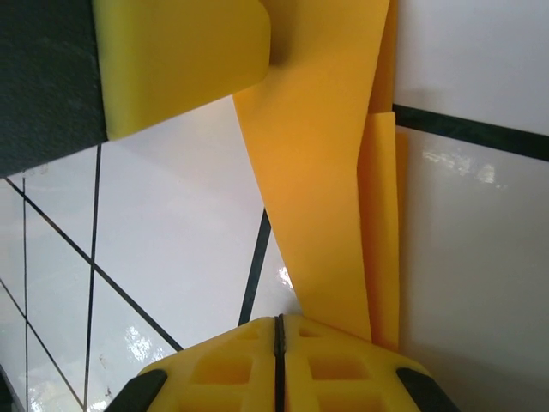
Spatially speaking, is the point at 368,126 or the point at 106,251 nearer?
the point at 368,126

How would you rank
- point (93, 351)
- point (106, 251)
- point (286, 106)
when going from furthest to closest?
1. point (93, 351)
2. point (106, 251)
3. point (286, 106)

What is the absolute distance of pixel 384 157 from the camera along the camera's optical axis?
0.226 ft

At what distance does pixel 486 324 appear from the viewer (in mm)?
65

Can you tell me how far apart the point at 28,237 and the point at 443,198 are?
0.261 m

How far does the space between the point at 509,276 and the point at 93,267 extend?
0.175 metres

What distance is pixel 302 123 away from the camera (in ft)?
0.263

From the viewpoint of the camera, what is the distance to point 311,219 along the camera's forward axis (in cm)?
8.2

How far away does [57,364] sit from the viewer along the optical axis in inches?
8.87

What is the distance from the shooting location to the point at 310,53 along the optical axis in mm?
77

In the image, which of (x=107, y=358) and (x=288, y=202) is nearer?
(x=288, y=202)

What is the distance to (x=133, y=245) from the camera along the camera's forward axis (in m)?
0.143

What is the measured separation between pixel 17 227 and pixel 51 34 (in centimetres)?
25.2

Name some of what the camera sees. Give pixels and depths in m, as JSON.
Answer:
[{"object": "paper", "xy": [317, 172], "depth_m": 0.079}]

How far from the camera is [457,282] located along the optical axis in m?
0.067

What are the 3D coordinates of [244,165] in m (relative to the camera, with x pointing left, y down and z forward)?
(0.009, -0.013, 0.099)

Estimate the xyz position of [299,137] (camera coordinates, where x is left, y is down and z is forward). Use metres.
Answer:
(-0.006, -0.017, 0.081)

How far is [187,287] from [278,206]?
0.056 metres
